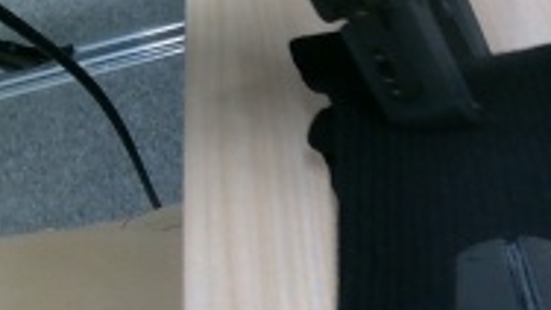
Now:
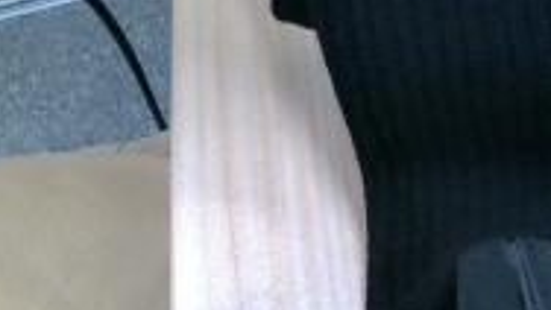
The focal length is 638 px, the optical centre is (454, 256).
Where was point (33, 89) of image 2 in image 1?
[28, 164]
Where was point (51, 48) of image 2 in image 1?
[47, 125]
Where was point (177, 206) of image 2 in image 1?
[189, 276]
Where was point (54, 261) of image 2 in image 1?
out of view
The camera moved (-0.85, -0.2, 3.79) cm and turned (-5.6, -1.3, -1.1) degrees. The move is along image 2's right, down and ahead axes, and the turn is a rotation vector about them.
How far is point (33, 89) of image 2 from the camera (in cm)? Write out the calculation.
Match in image 1: (28, 164)
Lens distortion: small
Without the rotation = (28, 164) rotated by (5.6, 1.3, 1.1) degrees = (43, 93)
Parallax in x = 43 - 33 = 10 px
Pixels from centre = 43 - 454 = -411 px
Depth = (focal length * move right - pixels from centre * move ahead) / parallax = (638 * (-0.85) - (-411) * 3.79) / 10 = (-542.3 - (-1557.69)) / 10 = 1015.39 / 10 = 101.5 cm
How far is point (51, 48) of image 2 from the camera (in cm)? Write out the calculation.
Match in image 1: (47, 125)
Lens distortion: small
Without the rotation = (47, 125) rotated by (5.6, 1.3, 1.1) degrees = (60, 53)
Parallax in x = 60 - 51 = 9 px, too small to triangulate
Depth: about 104.0 cm
